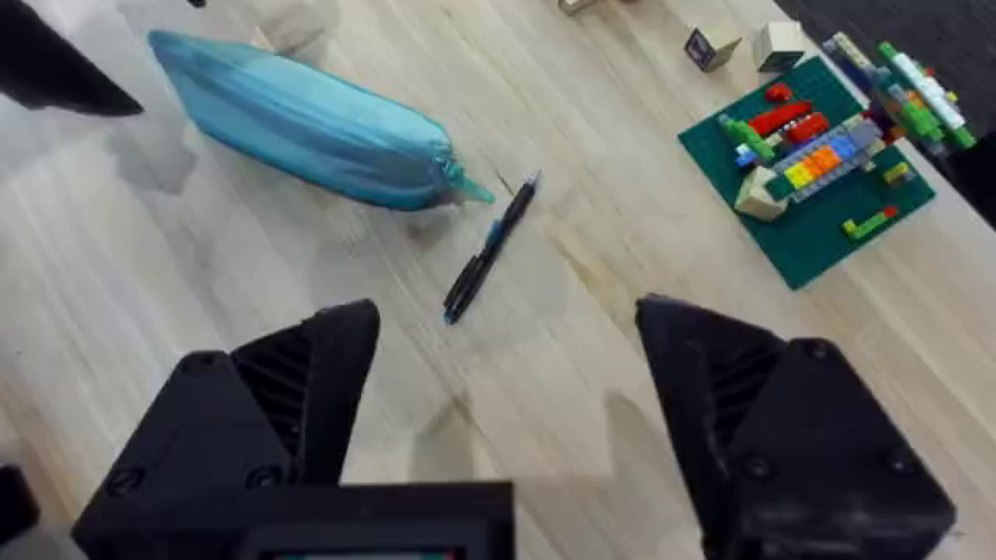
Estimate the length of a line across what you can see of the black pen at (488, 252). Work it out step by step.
True size ≈ 14.2 cm
Edges: (445, 318), (539, 175)
Size in pixels = √((539 - 445)² + (318 - 175)²) = 171 px
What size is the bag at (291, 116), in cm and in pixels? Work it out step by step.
True size ≈ 27.2 cm
Edges: (156, 60), (494, 200)
Size in pixels = √((494 - 156)² + (200 - 60)²) = 366 px
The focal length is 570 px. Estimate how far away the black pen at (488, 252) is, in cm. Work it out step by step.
Depth = focal length · true size / size in pixels = 570 · 14.2 / 171 = 47.3 cm
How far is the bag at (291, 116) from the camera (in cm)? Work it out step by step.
Depth = focal length · true size / size in pixels = 570 · 27.2 / 366 = 42.4 cm
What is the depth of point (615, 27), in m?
0.516
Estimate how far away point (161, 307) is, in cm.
43.3
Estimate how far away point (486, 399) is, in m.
0.426
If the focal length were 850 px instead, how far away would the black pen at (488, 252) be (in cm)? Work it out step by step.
Depth = focal length · true size / size in pixels = 850 · 14.2 / 171 = 70.6 cm
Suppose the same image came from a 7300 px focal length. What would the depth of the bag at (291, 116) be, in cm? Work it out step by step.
Depth = focal length · true size / size in pixels = 7300 · 27.2 / 366 = 542.5 cm
